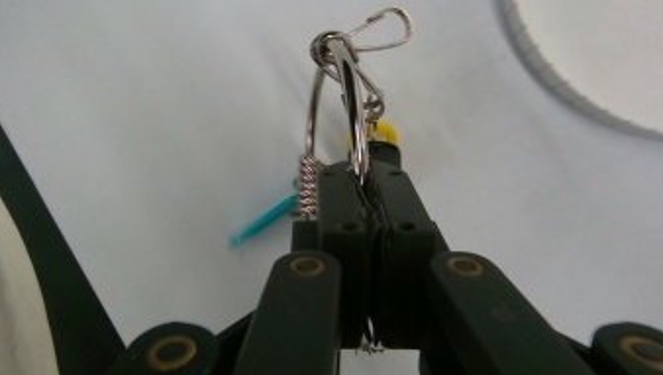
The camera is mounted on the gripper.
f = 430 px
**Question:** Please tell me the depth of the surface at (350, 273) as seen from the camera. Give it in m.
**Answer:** 0.081 meters.

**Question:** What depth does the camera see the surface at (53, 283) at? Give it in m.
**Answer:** 0.326 meters.

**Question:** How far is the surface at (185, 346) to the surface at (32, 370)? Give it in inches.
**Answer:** 14.3 inches.

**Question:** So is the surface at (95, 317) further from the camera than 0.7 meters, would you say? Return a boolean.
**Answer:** False

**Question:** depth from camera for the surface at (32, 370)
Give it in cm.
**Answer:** 32.7 centimeters.

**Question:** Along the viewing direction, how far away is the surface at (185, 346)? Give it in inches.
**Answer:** 2.2 inches.

